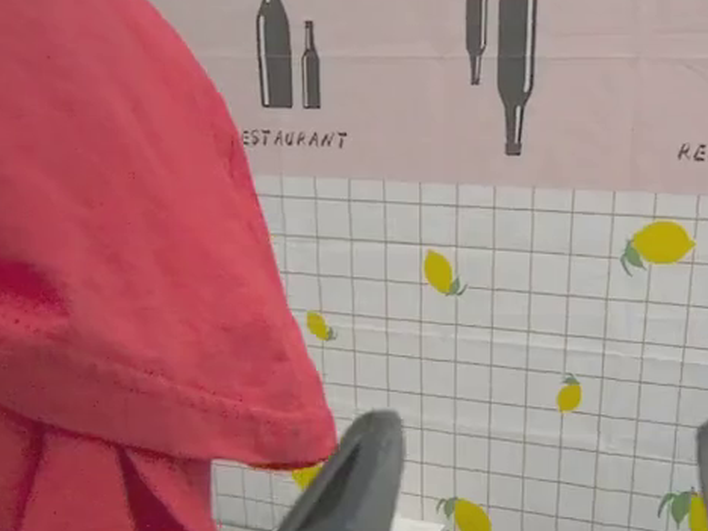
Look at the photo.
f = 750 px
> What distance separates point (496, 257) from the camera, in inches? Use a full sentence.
The z-distance from the camera to point (496, 257) is 36.1 inches.
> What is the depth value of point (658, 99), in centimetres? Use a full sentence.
The depth of point (658, 99) is 81.5 centimetres.
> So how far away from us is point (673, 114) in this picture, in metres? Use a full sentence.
Point (673, 114) sits 0.807 metres from the camera.
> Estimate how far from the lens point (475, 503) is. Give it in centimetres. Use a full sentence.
Point (475, 503) sits 96.9 centimetres from the camera.
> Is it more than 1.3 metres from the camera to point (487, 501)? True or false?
False.
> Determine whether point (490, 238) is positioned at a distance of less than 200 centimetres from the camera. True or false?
True.
